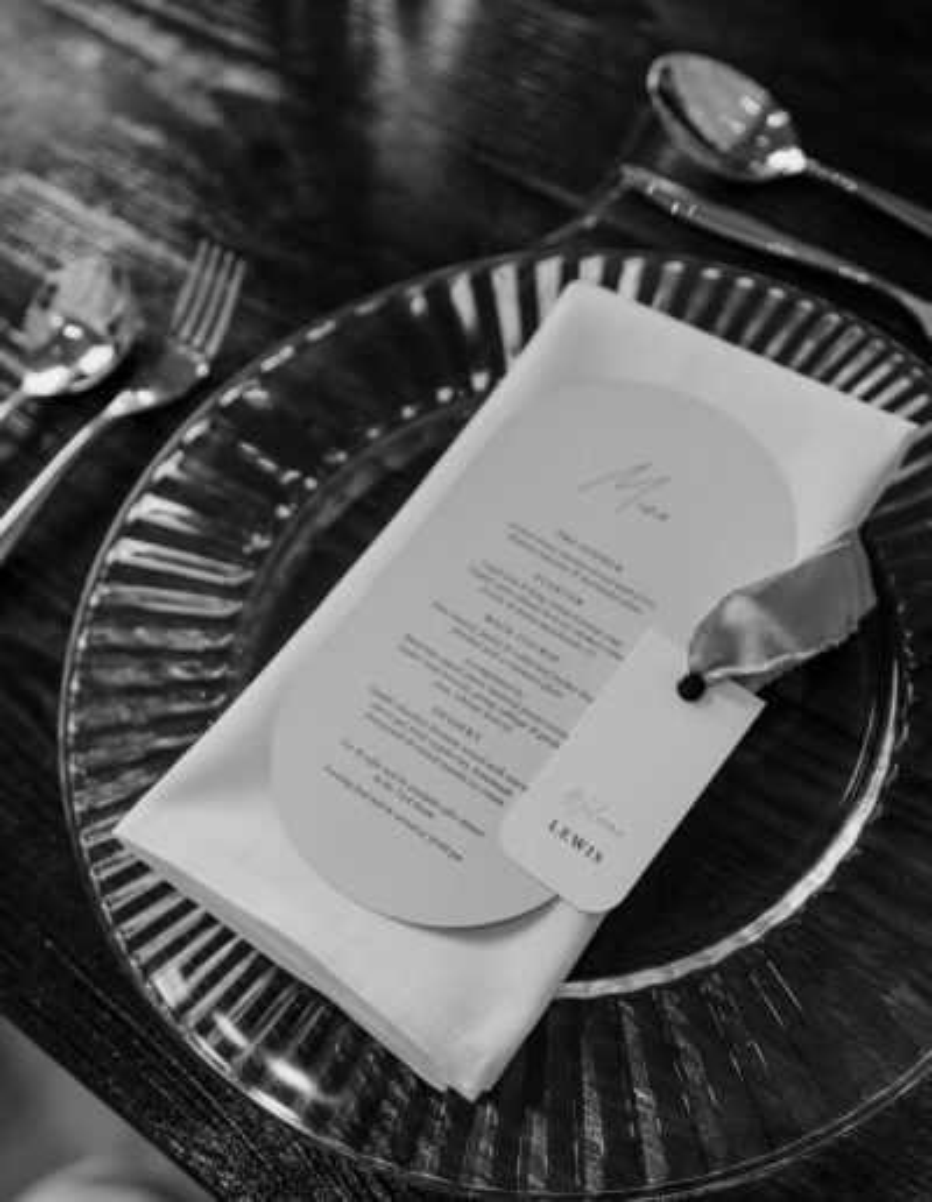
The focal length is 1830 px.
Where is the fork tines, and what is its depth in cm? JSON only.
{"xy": [208, 299], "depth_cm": 71.7}
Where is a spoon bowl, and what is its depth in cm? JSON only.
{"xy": [723, 119], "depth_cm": 71.5}
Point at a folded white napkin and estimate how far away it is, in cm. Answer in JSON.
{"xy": [537, 949], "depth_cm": 54.3}
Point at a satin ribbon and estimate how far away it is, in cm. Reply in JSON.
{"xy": [784, 616], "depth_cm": 57.3}
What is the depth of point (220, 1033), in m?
0.558
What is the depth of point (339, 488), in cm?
64.6
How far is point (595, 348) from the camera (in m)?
0.627
